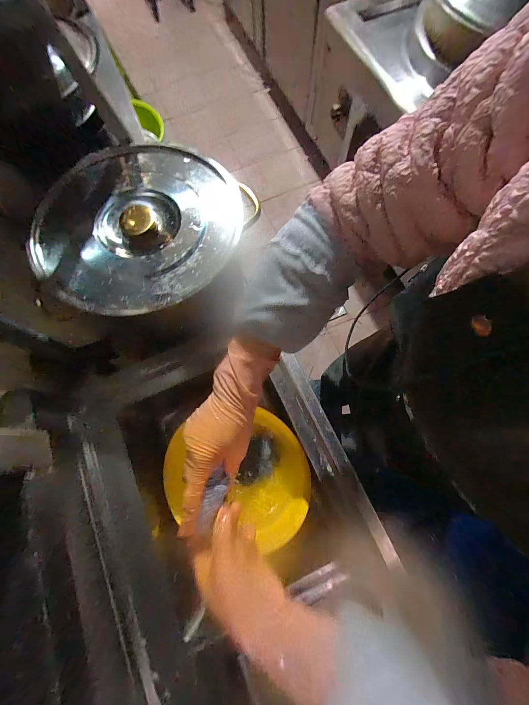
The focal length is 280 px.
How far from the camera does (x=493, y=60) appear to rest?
0.15 meters

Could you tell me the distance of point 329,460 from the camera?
0.51 metres

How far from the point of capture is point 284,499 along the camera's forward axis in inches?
24.47

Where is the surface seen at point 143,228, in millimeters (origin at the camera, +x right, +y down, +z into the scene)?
(-209, -214, 482)

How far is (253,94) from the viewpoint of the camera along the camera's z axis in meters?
2.01

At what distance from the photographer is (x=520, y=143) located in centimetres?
14.9

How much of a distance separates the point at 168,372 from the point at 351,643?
0.48 meters

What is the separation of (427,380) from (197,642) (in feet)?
2.13

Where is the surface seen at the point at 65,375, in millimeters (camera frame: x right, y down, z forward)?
(-388, 46, 542)

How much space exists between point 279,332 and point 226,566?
0.26m

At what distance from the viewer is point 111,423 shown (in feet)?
1.90

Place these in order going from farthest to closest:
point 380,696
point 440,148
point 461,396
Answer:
point 461,396
point 380,696
point 440,148

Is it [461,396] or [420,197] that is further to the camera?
[461,396]

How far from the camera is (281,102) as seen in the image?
170.1 centimetres

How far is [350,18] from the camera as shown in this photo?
0.93 meters

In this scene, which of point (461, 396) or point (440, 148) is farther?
point (461, 396)

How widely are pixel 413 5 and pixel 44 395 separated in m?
1.72

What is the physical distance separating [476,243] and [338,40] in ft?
4.95

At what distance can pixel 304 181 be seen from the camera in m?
1.93

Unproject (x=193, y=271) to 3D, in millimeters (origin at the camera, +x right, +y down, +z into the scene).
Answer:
(-117, -134, 457)

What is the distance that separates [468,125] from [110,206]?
21.04 inches

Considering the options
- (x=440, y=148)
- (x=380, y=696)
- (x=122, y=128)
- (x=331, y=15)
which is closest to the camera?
(x=440, y=148)
